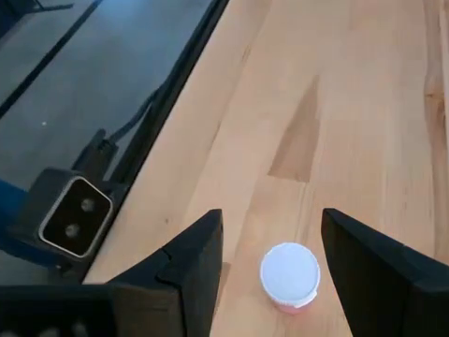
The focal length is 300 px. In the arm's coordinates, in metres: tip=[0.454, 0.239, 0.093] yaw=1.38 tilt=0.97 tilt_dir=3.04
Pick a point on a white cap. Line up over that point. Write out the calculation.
White cap: at (289, 274)
Going straight down, the gripper lands at: (282, 252)
Error right in the picture: about 0.002 m
Error up in the picture: about -0.010 m
Picture right, in the arm's axes = (cos(yaw), sin(yaw)) = (cos(1.38), sin(1.38)) = (0.190, 0.982)
Picture up, in the arm's axes = (-sin(yaw), cos(yaw)) = (-0.982, 0.190)
Move = error right * picture right + error up * picture up = 0.002 * (0.190, 0.982) + (-0.010) * (-0.982, 0.190) = (0.010, 0.000) m
New position = tip + move = (0.454, 0.239) + (0.010, 0.000) = (0.464, 0.239) m
Distance to move = sqrt(0.010^2 + 0.000^2) = 0.010 m
Lined up already (within 0.02 m)? 0.010 < 0.02, so yes
